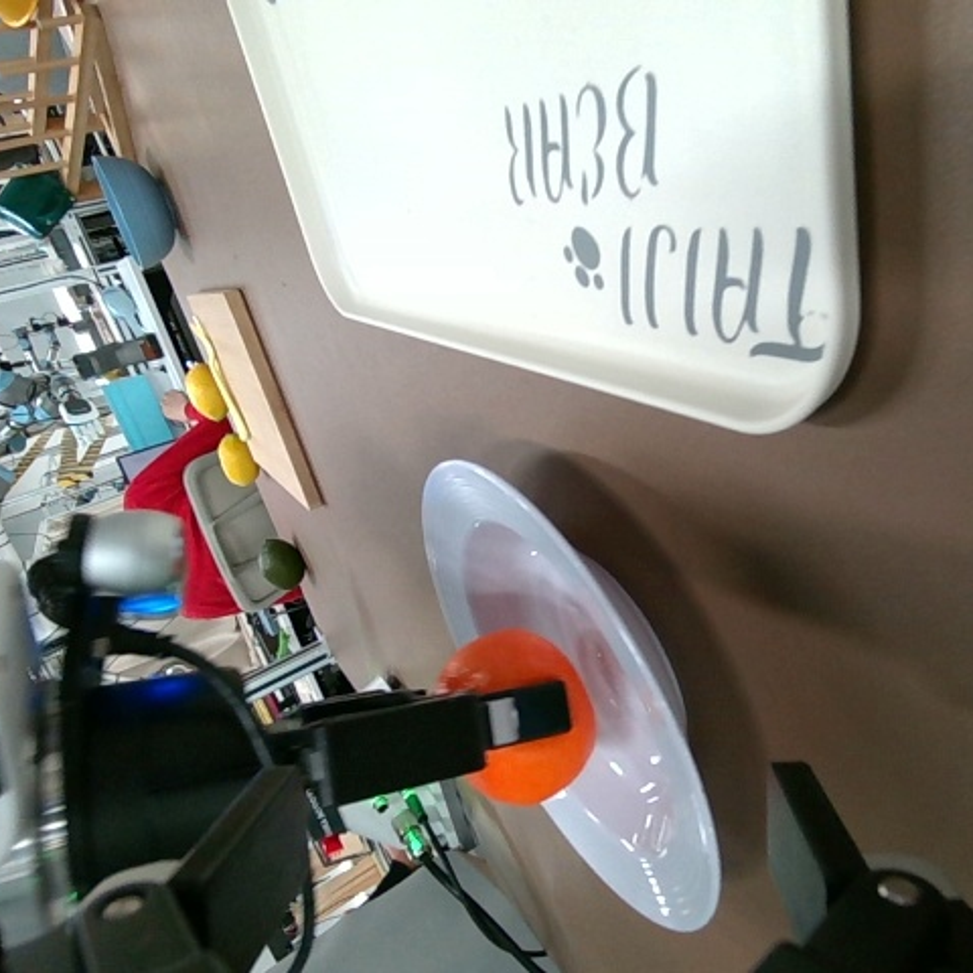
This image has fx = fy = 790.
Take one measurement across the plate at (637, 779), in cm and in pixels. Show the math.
Real size ≈ 19.8 cm
Edge pixels: (460, 461), (707, 922)
Size in the image = √((707 − 460)² + (922 − 461)²) = 523 px
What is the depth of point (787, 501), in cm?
21.3
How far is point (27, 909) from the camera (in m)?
0.239
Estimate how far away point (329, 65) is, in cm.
34.9
